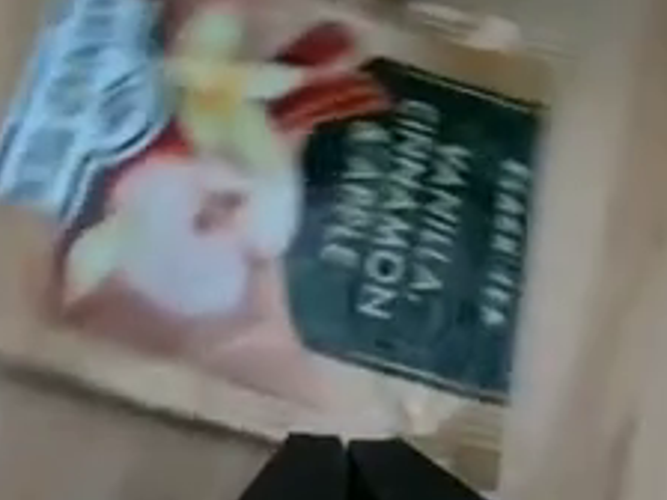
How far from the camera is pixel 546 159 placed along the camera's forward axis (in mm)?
130

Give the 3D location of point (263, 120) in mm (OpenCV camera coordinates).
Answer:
(-9, -16, 123)

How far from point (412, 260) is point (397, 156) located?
0.014 meters

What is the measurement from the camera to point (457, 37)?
135mm

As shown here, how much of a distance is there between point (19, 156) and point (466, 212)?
56 millimetres

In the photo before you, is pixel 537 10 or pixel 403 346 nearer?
pixel 403 346

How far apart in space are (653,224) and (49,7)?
0.083 m

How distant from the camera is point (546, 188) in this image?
0.422 ft

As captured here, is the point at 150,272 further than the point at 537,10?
No

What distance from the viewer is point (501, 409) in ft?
0.379

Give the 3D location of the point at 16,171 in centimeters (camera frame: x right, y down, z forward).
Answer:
(-3.8, -0.9, 11.3)

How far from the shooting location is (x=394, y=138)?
126mm

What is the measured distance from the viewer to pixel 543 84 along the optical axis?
0.442ft

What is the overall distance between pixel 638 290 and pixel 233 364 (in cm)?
5.3

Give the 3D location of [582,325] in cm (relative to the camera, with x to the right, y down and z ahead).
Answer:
(3.0, 0.9, 12.2)

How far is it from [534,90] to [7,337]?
7.6 centimetres

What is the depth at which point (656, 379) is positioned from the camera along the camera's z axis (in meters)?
0.122

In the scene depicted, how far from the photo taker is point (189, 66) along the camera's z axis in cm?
12.4

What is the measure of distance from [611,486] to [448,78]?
0.183ft

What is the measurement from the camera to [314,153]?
0.123 meters

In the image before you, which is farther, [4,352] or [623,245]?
[623,245]
